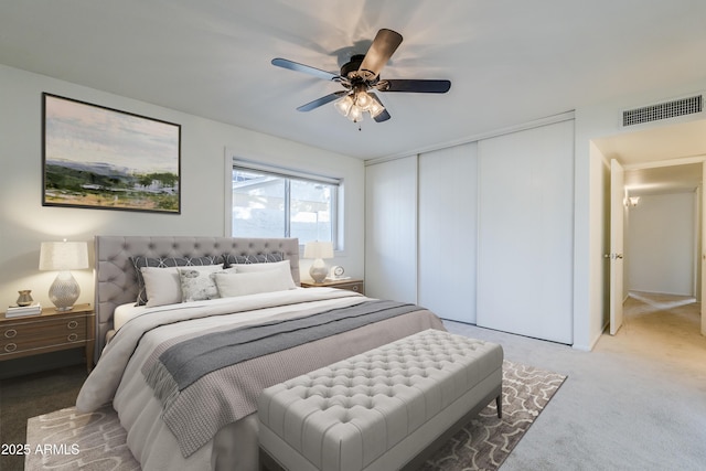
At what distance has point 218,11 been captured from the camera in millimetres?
1998

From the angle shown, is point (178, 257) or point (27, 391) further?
point (178, 257)

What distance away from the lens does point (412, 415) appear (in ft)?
4.54

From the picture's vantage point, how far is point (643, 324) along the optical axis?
14.3 ft

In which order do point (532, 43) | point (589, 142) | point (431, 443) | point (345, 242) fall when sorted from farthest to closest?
point (345, 242) → point (589, 142) → point (532, 43) → point (431, 443)

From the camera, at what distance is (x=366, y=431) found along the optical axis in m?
1.20

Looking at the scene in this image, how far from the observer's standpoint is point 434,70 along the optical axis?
2633 mm

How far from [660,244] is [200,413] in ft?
30.9

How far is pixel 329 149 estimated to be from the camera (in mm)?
5000

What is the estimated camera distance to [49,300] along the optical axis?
2828mm

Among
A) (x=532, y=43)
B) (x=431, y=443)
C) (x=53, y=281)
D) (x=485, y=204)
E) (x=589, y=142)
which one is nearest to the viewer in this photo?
(x=431, y=443)

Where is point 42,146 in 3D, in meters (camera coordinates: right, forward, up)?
(-2.71, 2.79, 0.78)

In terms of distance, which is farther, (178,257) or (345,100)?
(178,257)

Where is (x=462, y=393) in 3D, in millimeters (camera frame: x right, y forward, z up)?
(589, 1713, -846)

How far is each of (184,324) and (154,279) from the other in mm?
927

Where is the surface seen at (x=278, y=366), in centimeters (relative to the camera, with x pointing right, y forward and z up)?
(-39, 167, -69)

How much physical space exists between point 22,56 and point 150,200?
142cm

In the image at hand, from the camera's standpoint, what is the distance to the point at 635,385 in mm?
2555

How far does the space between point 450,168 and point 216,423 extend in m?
4.25

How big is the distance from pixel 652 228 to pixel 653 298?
1.75 meters

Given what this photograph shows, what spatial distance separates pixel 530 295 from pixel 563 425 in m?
2.04

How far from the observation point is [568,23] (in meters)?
2.08

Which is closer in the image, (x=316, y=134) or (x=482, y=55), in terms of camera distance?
(x=482, y=55)
